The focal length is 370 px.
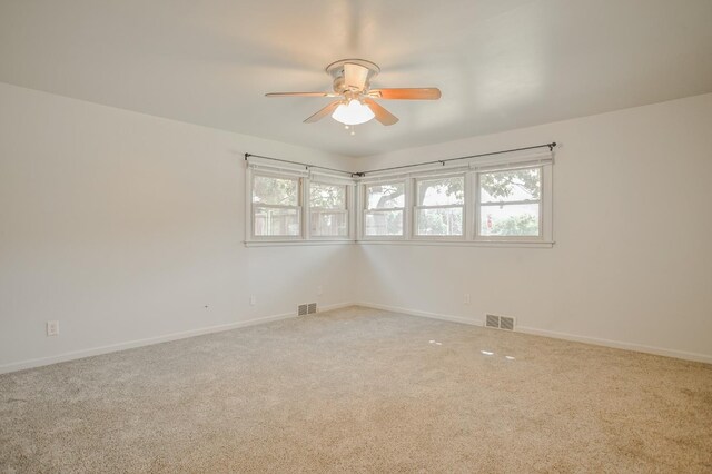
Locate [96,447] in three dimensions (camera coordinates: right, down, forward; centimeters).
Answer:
(-137, 112, 197)

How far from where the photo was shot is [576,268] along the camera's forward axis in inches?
158

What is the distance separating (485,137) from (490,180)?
54 cm

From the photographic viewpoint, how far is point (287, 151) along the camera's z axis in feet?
16.9

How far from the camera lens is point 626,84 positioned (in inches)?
121

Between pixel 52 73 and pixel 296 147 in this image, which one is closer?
pixel 52 73

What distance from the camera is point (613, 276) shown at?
12.5 feet

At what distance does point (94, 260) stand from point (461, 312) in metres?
4.16

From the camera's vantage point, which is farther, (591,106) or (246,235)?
(246,235)

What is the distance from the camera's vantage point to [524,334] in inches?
169

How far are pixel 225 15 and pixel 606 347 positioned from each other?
14.4 feet

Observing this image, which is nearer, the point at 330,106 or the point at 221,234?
the point at 330,106

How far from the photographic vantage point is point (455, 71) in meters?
2.84

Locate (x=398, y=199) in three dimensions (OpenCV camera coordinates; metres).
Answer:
(0.65, -0.57, 5.68)

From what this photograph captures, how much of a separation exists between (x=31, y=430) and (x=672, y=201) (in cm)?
521

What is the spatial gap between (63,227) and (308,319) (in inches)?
113

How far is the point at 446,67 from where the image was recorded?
2.77 meters

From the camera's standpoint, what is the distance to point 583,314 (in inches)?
156

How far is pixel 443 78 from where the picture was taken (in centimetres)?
296

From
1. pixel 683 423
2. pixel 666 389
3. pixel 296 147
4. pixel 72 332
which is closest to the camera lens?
pixel 683 423

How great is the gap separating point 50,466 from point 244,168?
3485 millimetres

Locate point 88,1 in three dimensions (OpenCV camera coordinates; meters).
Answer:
(-1.43, -1.26, 1.99)

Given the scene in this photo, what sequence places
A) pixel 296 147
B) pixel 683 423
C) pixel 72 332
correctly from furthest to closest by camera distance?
1. pixel 296 147
2. pixel 72 332
3. pixel 683 423
